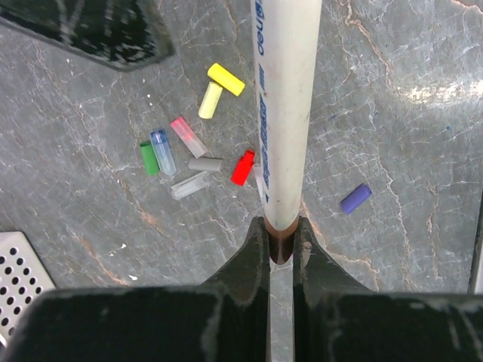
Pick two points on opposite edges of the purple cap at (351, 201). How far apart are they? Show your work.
Actual size ~ 3.3 cm
Opposite edges: (342, 210), (368, 187)
Size in the image = sqrt((368 - 342)**2 + (210 - 187)**2) = 35 px
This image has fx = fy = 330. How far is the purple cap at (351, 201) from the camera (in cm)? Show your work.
Distance from the camera = focal length * actual size / size in the image = 330 * 3.3 / 35 = 31.1 cm
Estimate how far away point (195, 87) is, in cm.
28.3
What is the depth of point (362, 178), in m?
0.298
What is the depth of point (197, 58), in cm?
27.2
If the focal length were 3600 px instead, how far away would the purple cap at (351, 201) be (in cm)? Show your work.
Distance from the camera = focal length * actual size / size in the image = 3600 * 3.3 / 35 = 339.4 cm
